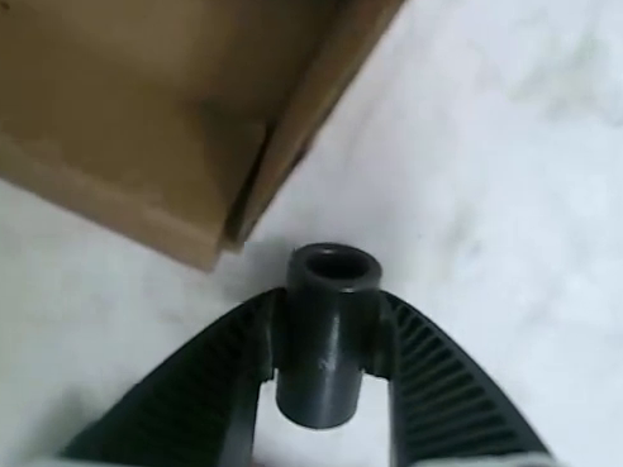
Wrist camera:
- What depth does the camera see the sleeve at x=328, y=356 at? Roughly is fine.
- The depth at the sleeve at x=328, y=356 is 114 millimeters.
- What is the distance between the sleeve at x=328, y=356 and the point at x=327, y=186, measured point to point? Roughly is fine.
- A straight line from the sleeve at x=328, y=356 to the point at x=327, y=186 would be 34 millimeters long.
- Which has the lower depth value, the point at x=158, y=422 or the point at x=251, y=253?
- The point at x=158, y=422 and the point at x=251, y=253 differ in depth, and the closer of them is the point at x=158, y=422.
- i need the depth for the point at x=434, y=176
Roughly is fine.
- The depth of the point at x=434, y=176 is 111 millimeters.
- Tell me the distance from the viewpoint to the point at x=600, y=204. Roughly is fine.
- Relative to the camera, the point at x=600, y=204 sits at a depth of 111 millimeters.
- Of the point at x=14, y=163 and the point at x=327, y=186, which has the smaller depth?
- Checking the point at x=14, y=163 against the point at x=327, y=186, the one with less depth is the point at x=14, y=163.
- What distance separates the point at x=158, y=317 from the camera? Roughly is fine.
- Relative to the camera, the point at x=158, y=317 sits at a depth of 130 millimeters.
